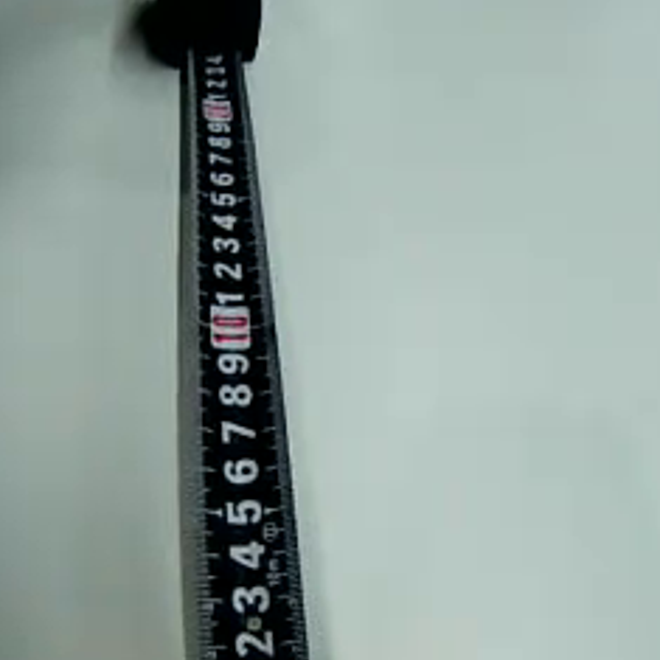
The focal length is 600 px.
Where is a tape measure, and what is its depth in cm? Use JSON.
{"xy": [248, 652], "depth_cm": 11.8}
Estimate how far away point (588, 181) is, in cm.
19.7
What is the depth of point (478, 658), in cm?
13.0
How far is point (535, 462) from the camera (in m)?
0.150
